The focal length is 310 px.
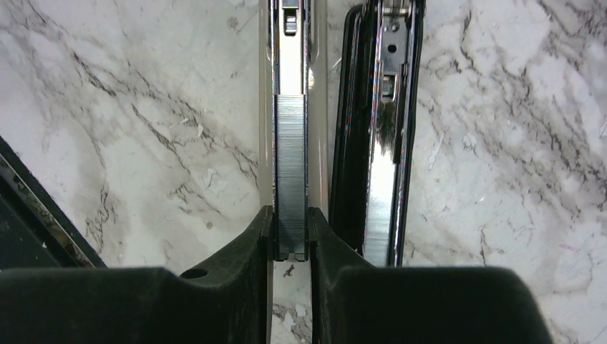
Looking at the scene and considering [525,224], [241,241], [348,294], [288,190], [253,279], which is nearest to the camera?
[348,294]

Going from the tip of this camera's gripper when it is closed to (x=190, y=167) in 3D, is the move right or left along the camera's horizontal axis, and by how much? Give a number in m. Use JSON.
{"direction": "left", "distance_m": 0.059}

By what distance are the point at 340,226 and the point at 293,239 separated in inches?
1.23

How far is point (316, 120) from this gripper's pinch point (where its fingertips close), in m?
0.05

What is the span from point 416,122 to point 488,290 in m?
0.14

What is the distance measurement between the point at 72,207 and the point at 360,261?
0.18 m

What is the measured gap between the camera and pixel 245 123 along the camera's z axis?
0.547 ft

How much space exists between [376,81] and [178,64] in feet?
0.34

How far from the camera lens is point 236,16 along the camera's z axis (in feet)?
0.51

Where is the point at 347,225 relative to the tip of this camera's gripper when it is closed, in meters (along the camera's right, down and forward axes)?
(0.026, 0.006, 0.004)

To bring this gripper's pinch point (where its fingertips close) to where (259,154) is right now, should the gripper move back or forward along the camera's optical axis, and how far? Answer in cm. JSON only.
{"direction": "forward", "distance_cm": 2.0}

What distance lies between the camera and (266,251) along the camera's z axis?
91mm

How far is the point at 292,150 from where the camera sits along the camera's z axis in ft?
0.46

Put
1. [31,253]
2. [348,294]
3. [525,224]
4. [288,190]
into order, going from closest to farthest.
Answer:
[348,294] < [288,190] < [525,224] < [31,253]

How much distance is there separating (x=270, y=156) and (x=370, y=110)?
0.200 ft

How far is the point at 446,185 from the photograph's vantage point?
0.546 ft

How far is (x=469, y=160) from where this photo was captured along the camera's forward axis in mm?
163

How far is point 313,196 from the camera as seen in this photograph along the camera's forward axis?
0.17 metres

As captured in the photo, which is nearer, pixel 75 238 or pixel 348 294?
pixel 348 294

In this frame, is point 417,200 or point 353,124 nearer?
point 353,124

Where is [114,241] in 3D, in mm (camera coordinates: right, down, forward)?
(-114, 40, 184)

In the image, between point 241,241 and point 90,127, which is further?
point 90,127

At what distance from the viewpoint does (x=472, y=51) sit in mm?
153

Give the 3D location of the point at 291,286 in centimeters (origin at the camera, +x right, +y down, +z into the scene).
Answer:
(-0.8, 6.6, 18.3)

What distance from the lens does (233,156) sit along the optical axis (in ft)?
0.56

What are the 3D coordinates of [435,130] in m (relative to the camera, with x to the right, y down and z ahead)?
(0.068, -0.022, 0.162)

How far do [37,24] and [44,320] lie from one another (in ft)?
0.66
